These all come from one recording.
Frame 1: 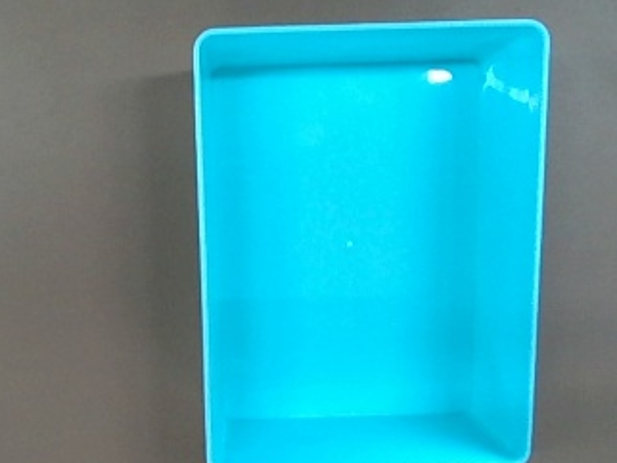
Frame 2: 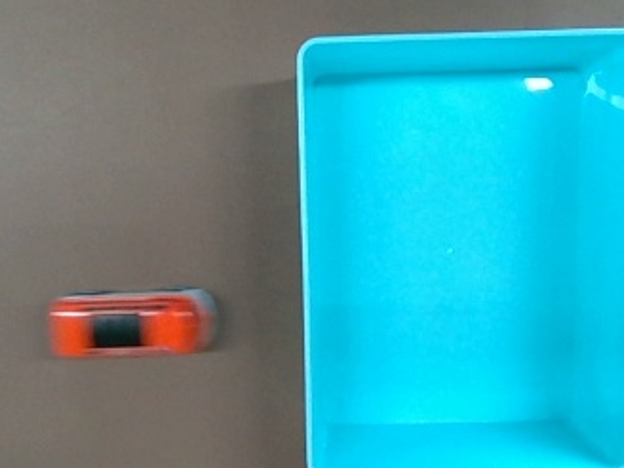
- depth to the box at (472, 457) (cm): 56
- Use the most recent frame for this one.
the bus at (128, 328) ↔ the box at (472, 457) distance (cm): 29
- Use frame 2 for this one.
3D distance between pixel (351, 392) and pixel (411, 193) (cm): 18
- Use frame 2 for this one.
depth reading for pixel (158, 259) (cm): 63
